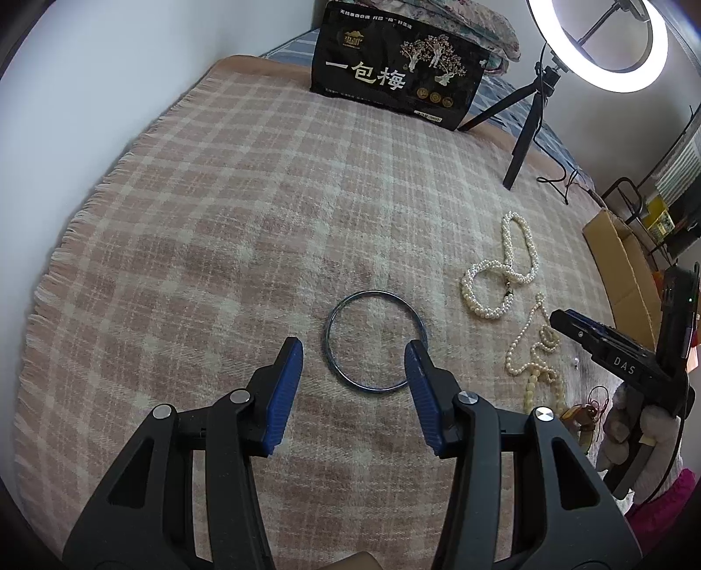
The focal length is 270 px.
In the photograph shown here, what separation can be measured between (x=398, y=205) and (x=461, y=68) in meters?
0.26

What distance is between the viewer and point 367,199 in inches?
8.99

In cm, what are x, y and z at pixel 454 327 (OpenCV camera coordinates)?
(7.7, 3.8, 19.0)

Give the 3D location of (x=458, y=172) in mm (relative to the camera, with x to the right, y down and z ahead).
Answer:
(130, -126, 293)

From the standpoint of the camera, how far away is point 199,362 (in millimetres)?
136

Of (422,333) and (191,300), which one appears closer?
(191,300)

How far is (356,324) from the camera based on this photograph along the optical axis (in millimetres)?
173

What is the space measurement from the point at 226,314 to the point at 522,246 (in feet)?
0.97

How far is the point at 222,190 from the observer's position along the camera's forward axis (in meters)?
0.20

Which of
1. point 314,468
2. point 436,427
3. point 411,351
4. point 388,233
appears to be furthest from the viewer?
point 388,233

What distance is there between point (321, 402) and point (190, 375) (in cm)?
8.0

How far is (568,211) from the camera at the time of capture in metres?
0.35

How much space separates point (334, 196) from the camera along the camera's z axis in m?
0.22

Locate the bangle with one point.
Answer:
(376,340)

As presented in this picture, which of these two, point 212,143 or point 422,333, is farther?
point 212,143

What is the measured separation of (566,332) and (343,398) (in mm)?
203

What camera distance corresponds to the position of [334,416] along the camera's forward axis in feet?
0.47

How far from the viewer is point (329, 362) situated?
0.16m
